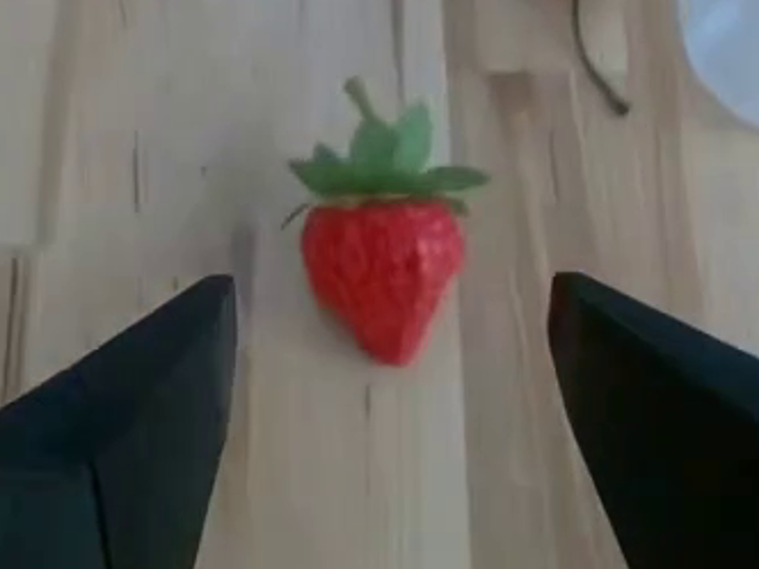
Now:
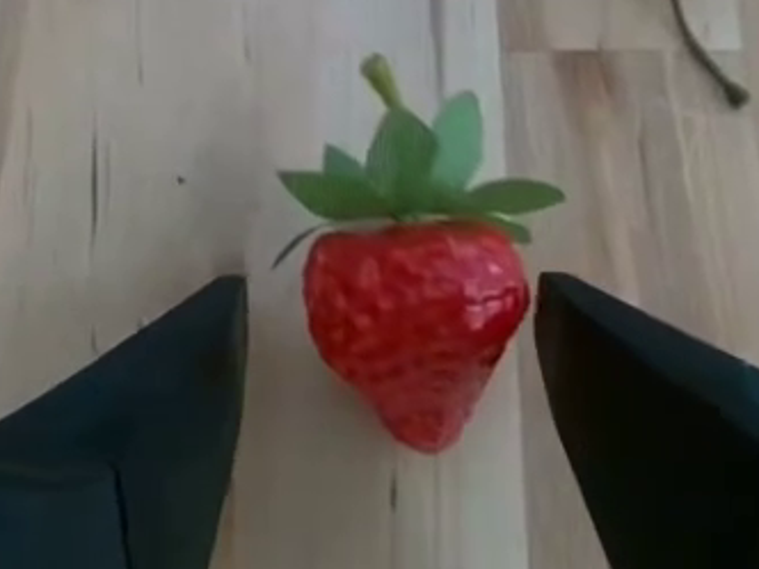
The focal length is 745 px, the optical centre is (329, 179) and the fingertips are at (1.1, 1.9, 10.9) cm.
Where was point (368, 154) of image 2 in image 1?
[348, 149]
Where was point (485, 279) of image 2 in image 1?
[433, 238]
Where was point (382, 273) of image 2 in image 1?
[360, 234]
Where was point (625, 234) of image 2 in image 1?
[538, 209]
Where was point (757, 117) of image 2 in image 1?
[637, 121]
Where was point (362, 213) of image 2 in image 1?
[345, 191]
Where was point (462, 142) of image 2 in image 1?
[417, 140]
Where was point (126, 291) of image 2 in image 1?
[164, 255]
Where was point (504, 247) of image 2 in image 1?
[447, 216]
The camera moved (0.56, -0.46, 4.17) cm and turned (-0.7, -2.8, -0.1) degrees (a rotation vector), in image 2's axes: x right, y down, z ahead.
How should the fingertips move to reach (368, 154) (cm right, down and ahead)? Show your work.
Same point in image 1: (348, 149)
Lens distortion: small
Without the rotation = (348, 149) rotated by (0.7, 2.8, 0.1) degrees = (385, 140)
Disparity in x = 385 - 368 = 17 px
Pixels from centre = 385 - 329 = 56 px
Depth = (focal length × move right - pixels from centre × move ahead) / disparity = (745 × 0.56 - 56 × 4.17) / 17 = (417.2 - 233.52) / 17 = 183.68 / 17 = 10.8 cm
Right of the camera = (x - centre x) × depth / focal length = (368 - 329) × 10.8 / 745 = 0.6 cm
Down from the camera = (y - centre y) × depth / focal length = (154 - 179) × 10.8 / 745 = -0.4 cm
Offset = (right, down, depth) - fingertips = (0.6, -0.4, 10.8) - (1.1, 1.9, 10.9) = (-0.5, -2.3, -0.1) cm
Between the fingers? no
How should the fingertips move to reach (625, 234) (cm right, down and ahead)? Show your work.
Same point in image 1: (538, 209)
Lens distortion: small
Without the rotation = (538, 209) rotated by (0.7, 2.8, 0.1) degrees = (578, 201)
Disparity in x = 578 - 625 = -47 px
Pixels from centre = 578 - 329 = 249 px
Depth = (focal length × move right - pixels from centre × move ahead) / disparity = (745 × 0.56 - 249 × 4.17) / (-47) = (417.2 - 1038.33) / (-47) = -621.13 / (-47) = 13.2 cm
Right of the camera = (x - centre x) × depth / focal length = (625 - 329) × 13.2 / 745 = 5.2 cm
Down from the camera = (y - centre y) × depth / focal length = (234 - 179) × 13.2 / 745 = 1.0 cm
Offset = (right, down, depth) - fingertips = (5.2, 1.0, 13.2) - (1.1, 1.9, 10.9) = (4.1, -0.9, 2.3) cm
Between the fingers? no
